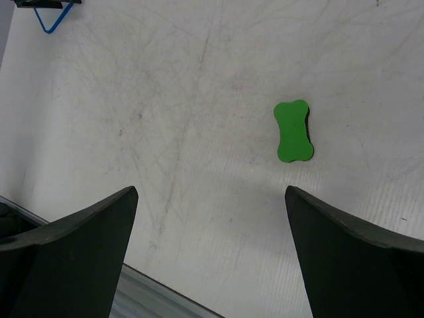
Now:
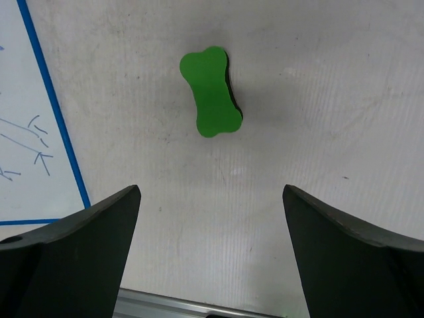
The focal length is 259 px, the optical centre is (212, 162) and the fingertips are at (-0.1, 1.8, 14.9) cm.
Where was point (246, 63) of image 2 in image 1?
[322, 115]
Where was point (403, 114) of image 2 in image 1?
out of view
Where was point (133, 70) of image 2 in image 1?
[240, 112]
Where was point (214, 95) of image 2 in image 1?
[294, 131]
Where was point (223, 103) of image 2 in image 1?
[300, 138]
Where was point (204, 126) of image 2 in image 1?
[283, 153]
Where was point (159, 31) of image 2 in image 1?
[264, 90]
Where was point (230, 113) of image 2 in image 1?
[305, 146]
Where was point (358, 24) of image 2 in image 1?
[413, 96]
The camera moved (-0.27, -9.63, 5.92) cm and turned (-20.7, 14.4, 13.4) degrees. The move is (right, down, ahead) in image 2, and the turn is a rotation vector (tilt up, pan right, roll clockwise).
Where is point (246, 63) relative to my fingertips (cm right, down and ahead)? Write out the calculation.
Match in image 1: (322, 115)
Lens distortion: small
Without the rotation = (322, 115) rotated by (20.7, -14.4, -13.4) degrees = (236, -6)
Disparity in y = -6 - 63 = -69 px
Pixels from centre = -6 - 162 = -168 px
Depth = (focal length · move down - pixels from centre · move ahead) / disparity = (259 · (-9.63) - (-168) · 5.92) / (-69) = (-2494.17 - (-994.56)) / (-69) = -1499.61 / (-69) = 21.7 cm
Right of the camera = (x - centre x) · depth / focal length = (246 - 212) · 21.7 / 259 = 2.8 cm
Down from the camera = (y - centre y) · depth / focal length = (63 - 162) · 21.7 / 259 = -8.3 cm
From the fingertips = (right, down, depth) - fingertips = (2.8, -8.3, 21.7) - (-0.1, 1.8, 14.9) = (2.9, -10.1, 6.8) cm
Between the fingers? no
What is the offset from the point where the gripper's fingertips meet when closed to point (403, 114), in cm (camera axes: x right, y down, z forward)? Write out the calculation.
Match in image 1: out of view, so can't triangulate
Estimated depth ≈ 21.0 cm
Right of the camera ≈ 15.7 cm
Down from the camera ≈ -4.0 cm
From the fingertips = (right, down, depth) - fingertips = (15.7, -4.0, 21.0) - (-0.1, 1.8, 14.9) = (15.8, -5.8, 6.1) cm
Between the fingers? no
